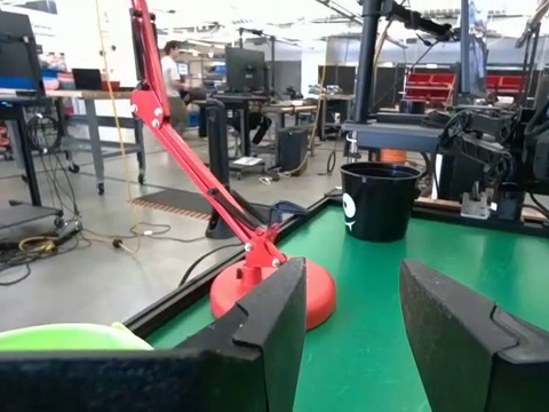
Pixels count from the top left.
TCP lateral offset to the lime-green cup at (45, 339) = Left 16.1 cm.
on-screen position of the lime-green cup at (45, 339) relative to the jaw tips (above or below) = Below.
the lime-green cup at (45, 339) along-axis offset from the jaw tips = 6.6 cm.
